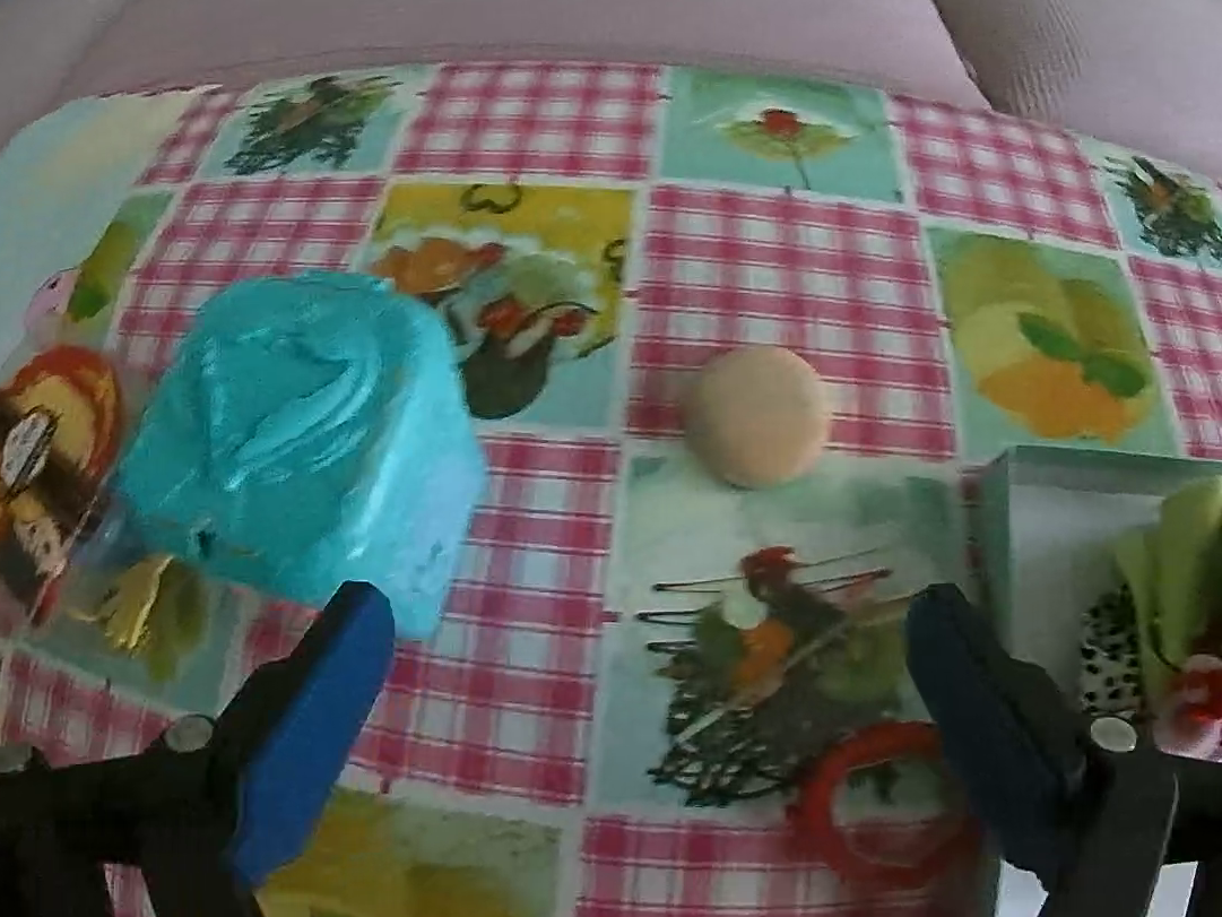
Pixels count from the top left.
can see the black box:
false
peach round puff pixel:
<759, 420>
